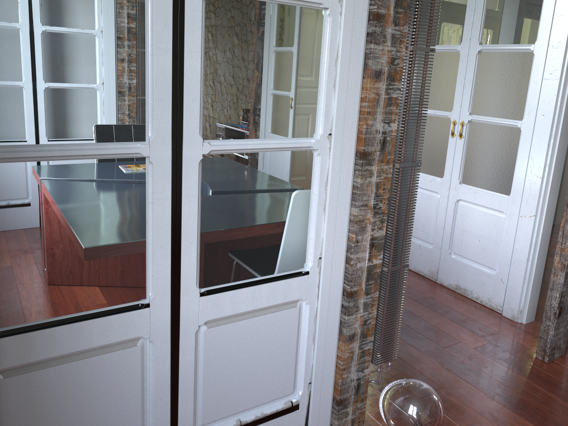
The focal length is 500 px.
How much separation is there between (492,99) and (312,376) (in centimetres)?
209

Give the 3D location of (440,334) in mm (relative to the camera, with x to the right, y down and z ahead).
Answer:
(880, 681, 2819)

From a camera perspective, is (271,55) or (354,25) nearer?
(271,55)

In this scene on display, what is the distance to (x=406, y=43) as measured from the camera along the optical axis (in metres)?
1.64

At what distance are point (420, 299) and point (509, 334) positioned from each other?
563 millimetres

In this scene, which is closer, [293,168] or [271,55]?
[271,55]

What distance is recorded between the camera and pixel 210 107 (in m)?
1.36

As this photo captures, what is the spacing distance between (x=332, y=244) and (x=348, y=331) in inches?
14.2

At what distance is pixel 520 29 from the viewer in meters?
2.79

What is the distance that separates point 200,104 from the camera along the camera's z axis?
52.6 inches

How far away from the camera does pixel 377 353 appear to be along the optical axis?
194 centimetres

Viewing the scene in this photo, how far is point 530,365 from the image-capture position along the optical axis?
2.57m

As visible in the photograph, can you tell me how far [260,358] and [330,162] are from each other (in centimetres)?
70

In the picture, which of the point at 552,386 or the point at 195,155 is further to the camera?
the point at 552,386

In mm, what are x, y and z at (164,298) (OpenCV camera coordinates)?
(-341, 244, 1429)

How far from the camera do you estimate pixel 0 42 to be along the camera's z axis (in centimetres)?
106

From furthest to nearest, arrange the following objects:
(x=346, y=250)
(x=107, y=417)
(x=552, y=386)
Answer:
(x=552, y=386)
(x=346, y=250)
(x=107, y=417)

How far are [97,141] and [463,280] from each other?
8.98 feet

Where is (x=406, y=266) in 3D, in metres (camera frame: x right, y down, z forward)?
(0.47, 0.20, 1.90)

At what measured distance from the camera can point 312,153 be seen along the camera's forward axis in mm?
1591

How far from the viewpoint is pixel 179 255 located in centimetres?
142

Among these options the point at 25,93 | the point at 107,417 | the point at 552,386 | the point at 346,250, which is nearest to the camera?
the point at 25,93

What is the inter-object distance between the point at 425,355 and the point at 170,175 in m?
1.84
